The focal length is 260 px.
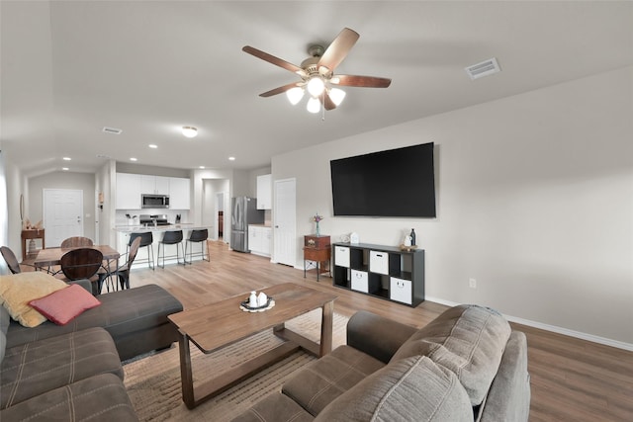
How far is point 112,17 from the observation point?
1771 mm

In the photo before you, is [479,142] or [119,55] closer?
[119,55]

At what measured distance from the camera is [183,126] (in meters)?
4.00

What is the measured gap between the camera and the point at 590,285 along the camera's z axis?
2.63m

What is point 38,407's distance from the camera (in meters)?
1.13

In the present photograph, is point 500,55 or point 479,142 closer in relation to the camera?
point 500,55

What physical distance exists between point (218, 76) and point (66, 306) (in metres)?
2.36

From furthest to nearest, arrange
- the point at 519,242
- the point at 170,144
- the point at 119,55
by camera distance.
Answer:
the point at 170,144
the point at 519,242
the point at 119,55

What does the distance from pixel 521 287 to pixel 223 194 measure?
30.0 feet

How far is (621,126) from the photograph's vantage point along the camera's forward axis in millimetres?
2486

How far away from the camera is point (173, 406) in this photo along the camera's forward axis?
1.76 m

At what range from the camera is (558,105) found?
2.78 metres

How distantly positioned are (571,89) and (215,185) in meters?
9.82

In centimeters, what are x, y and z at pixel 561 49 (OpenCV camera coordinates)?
(205, -135, 218)

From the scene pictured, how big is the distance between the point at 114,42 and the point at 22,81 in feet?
3.84

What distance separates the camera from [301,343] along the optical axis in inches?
96.1

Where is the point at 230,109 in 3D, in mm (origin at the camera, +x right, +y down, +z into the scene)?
(-1110, -1322, 3379)

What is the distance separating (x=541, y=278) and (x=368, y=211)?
2.30m

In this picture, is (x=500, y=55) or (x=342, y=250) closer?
(x=500, y=55)

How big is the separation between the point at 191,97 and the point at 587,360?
469 cm

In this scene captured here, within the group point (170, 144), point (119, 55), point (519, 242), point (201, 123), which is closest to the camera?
point (119, 55)

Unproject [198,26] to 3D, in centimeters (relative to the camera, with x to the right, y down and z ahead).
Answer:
(-85, -134, 188)

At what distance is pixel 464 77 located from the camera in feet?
8.58
